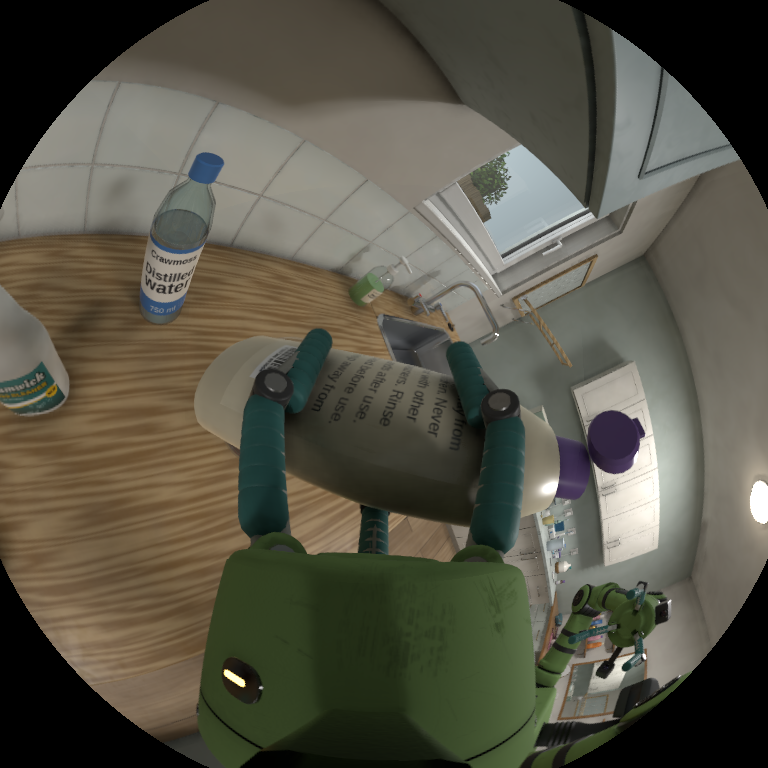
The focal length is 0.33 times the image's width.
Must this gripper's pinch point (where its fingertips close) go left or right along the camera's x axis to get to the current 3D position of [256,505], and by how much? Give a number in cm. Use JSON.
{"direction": "left", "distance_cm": 3.2}

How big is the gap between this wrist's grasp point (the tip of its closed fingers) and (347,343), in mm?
431

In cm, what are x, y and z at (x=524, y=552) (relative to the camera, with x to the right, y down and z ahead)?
(115.9, 139.0, 155.0)

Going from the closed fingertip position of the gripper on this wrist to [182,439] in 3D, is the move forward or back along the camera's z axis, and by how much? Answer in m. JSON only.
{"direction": "forward", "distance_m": 0.103}

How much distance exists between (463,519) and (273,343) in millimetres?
129

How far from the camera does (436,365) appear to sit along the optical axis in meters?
1.14

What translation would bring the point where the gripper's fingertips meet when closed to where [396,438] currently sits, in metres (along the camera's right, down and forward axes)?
(0.004, 0.018, -0.039)

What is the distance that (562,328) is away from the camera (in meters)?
1.77

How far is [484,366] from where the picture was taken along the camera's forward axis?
222.9 centimetres

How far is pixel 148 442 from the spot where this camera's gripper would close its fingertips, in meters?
0.29

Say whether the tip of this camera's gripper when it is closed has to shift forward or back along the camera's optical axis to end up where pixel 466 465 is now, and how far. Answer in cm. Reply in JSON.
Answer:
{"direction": "back", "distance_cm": 4.5}

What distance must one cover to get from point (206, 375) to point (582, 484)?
0.20 m

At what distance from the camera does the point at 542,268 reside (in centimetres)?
108.6

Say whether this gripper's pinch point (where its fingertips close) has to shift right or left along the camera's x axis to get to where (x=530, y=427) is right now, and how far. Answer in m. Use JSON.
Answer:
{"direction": "right", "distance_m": 0.064}

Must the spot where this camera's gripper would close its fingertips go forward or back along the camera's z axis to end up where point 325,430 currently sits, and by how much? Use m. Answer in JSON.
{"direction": "back", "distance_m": 0.036}

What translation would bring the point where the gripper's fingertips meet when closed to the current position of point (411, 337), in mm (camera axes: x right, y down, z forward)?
(107, -184, 851)

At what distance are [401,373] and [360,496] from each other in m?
0.06

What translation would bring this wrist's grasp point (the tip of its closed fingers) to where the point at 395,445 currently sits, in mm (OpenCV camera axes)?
(3, 20, -40)

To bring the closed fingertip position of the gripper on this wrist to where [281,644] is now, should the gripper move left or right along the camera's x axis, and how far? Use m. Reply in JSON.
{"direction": "left", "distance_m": 0.016}

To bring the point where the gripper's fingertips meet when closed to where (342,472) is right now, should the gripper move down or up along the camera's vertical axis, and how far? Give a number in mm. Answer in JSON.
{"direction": "down", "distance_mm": 31}
